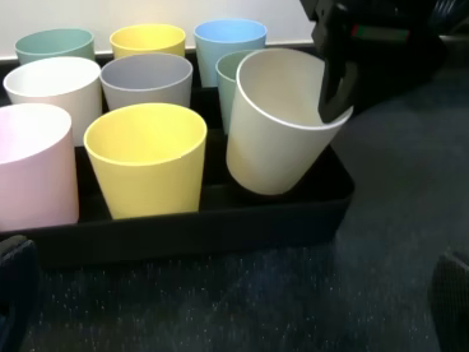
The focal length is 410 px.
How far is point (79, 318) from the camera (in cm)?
24.6
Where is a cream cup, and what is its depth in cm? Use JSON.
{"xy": [279, 124], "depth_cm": 24.1}
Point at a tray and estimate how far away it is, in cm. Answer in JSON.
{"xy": [196, 232], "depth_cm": 26.9}
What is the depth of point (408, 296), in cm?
25.6
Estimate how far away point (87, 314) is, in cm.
24.8
